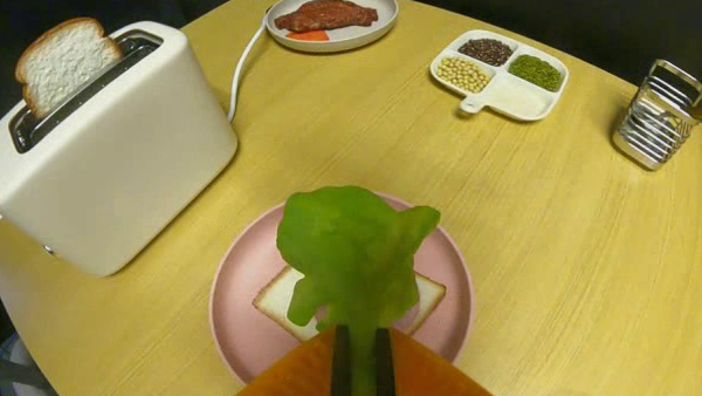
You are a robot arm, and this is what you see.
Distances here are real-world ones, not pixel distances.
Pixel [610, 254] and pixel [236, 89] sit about 48 centimetres from each other.
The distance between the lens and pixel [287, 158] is 40 centimetres.
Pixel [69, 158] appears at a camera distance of 22 centimetres.
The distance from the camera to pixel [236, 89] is 47 centimetres.
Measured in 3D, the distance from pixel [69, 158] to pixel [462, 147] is 36 centimetres.
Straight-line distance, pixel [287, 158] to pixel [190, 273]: 17 centimetres.
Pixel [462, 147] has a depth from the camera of 39 centimetres.
